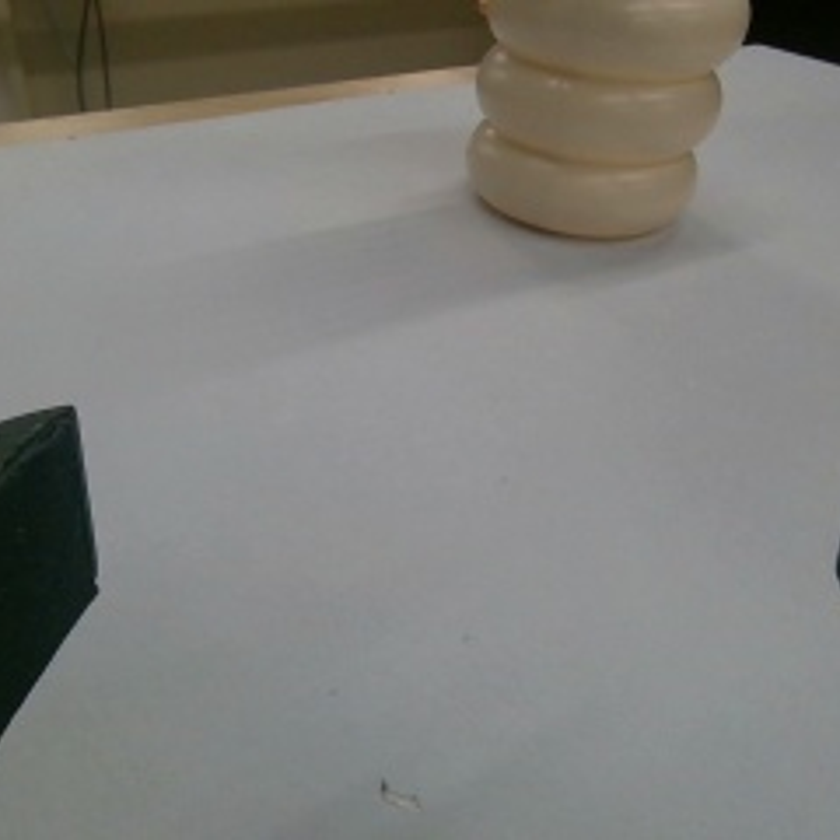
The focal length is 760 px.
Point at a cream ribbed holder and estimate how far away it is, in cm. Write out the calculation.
Pixel: (600, 82)
Edges: (484, 119), (712, 119)
Size in pixels = 712 - 484 = 228 px
Actual size: about 9.2 cm
Depth = focal length * actual size / size in pixels = 760 * 9.2 / 228 = 30.7 cm
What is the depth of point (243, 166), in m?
0.38
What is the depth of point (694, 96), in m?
0.30
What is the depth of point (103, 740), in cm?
14.5
